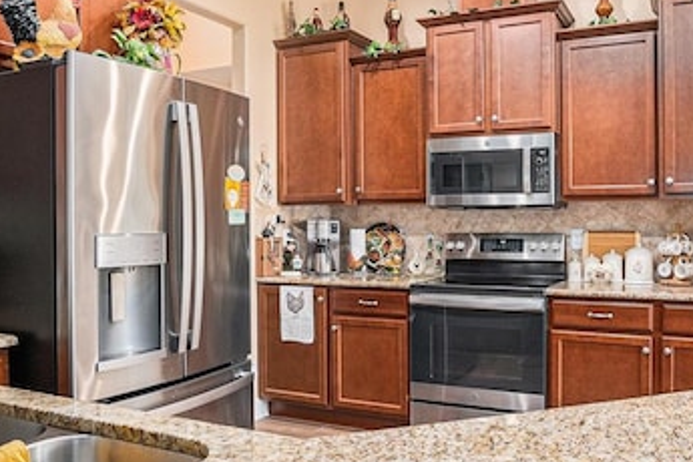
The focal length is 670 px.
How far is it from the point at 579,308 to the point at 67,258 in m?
2.43

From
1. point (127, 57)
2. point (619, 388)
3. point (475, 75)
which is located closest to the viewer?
point (127, 57)

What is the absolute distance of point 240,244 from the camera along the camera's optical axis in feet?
9.56

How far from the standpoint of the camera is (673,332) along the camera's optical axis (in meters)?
3.17

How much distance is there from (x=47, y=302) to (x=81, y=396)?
0.32m

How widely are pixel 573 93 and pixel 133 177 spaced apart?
97.6 inches

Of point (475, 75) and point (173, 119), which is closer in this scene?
point (173, 119)

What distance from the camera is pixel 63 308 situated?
2139mm

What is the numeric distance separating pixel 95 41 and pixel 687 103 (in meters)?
2.83

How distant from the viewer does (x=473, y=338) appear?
361 cm

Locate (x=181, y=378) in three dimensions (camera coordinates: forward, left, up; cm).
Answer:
(256, 62, -56)

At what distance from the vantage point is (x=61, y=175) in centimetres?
215

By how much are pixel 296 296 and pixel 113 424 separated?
2983 millimetres

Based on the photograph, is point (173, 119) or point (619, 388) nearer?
point (173, 119)

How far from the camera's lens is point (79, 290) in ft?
7.07

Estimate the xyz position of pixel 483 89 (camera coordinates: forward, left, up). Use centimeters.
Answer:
(388, -79, 82)

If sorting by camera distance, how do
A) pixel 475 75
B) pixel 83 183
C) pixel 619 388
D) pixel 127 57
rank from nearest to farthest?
pixel 83 183 → pixel 127 57 → pixel 619 388 → pixel 475 75

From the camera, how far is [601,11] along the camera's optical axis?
148 inches

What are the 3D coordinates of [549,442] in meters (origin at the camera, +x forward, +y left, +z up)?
(1.05, -0.32, -0.34)

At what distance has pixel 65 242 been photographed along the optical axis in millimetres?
2138

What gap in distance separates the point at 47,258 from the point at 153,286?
1.33ft

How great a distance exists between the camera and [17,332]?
223 cm

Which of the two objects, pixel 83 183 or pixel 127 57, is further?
pixel 127 57
